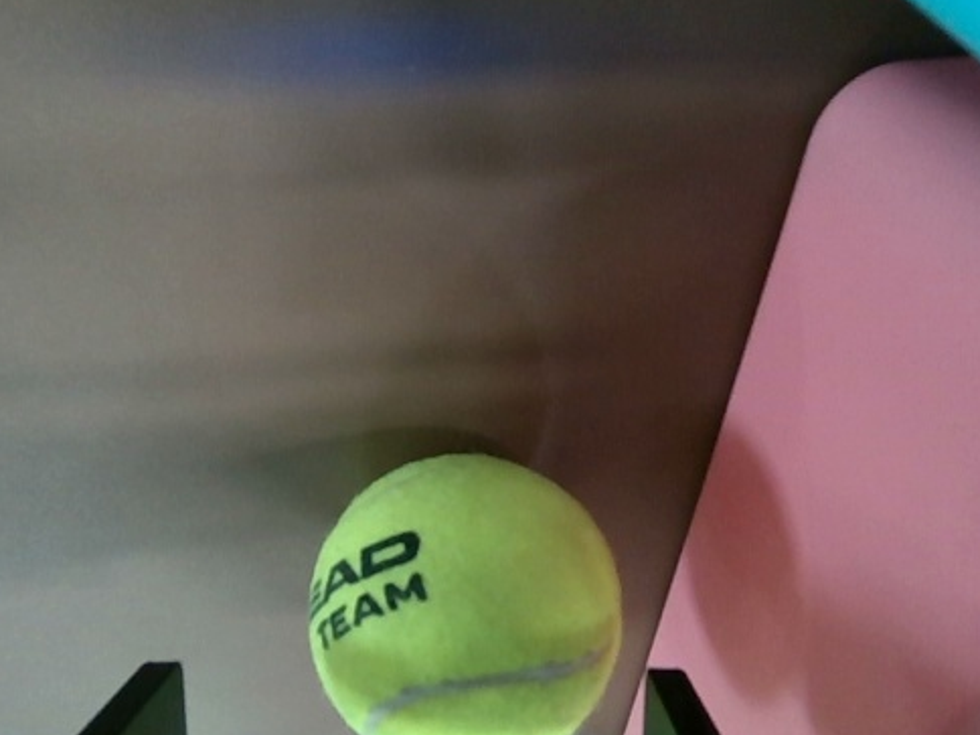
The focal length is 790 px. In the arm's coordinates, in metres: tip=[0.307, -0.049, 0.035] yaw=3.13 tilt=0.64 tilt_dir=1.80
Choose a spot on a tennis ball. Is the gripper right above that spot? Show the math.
Tennis ball: at (464, 590)
Where the gripper would land: (421, 685)
Gap right in the picture ≈ 0.009 m
Gap up in the picture ≈ 0.036 m
Picture right, in the arm's axes = (cos(yaw), sin(yaw)) = (cos(3.13), sin(3.13)) = (-1.000, 0.012)
Picture up, in the arm's axes = (-sin(yaw), cos(yaw)) = (-0.012, -1.000)
Move = gap right × picture right + gap up × picture up = 0.009 × (-1.000, 0.012) + 0.036 × (-0.012, -1.000) = (-0.009, -0.036) m
Target = tip + move = (0.307, -0.049) + (-0.009, -0.036) = (0.298, -0.085) m
Length of the move = √((-0.009)² + (-0.036)²) = 0.037 m
Lined up (within 0.02 m)? 0.037 ≥ 0.02, so no
